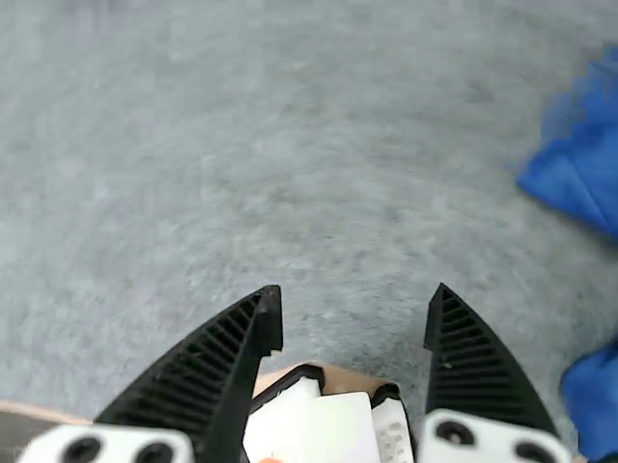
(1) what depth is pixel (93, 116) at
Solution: Looks like 20.9 cm.
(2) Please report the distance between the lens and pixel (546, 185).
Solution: Maybe 22.0 cm.
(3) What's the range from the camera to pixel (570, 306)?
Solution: 24.8 cm.
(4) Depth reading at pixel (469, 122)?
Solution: Pixel (469, 122) sits about 20.9 cm away.
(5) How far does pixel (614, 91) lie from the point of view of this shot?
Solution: Approximately 20.2 cm.
